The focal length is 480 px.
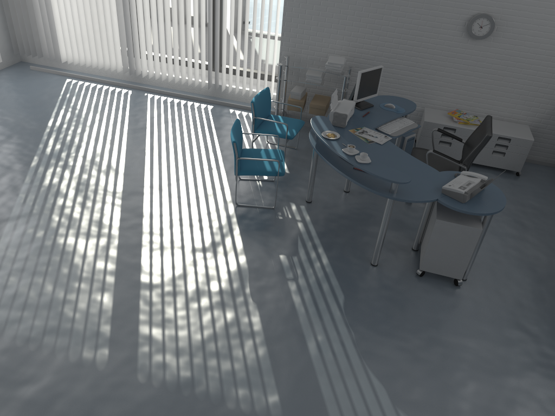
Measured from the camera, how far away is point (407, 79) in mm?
5907

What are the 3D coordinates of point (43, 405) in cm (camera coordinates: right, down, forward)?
(-141, 119, 289)

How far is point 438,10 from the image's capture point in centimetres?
541

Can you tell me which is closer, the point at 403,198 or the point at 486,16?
the point at 403,198

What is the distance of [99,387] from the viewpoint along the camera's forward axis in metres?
3.02

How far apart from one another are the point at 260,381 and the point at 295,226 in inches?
68.3

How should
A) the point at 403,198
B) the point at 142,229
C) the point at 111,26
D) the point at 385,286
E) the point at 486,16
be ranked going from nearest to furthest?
the point at 403,198 < the point at 385,286 < the point at 142,229 < the point at 486,16 < the point at 111,26

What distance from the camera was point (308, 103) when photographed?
6263mm

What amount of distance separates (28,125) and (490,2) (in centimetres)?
547

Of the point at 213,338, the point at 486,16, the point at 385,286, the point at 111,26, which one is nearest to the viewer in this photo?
the point at 213,338

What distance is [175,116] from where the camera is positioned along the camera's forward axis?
20.7 feet

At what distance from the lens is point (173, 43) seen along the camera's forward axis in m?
6.49

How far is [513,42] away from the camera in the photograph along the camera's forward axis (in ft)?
17.7

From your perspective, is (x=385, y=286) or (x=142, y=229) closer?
(x=385, y=286)

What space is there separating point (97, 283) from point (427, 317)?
2588mm

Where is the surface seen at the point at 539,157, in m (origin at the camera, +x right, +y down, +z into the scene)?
(3.27, -0.63, 6.00)

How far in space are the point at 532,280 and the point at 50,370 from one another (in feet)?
12.7

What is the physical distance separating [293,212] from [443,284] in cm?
154

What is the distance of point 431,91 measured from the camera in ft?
19.4

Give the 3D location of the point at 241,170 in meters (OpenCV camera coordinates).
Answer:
(-0.34, -0.35, 4.56)

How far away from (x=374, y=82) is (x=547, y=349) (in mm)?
2940

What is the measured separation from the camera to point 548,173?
5840 mm
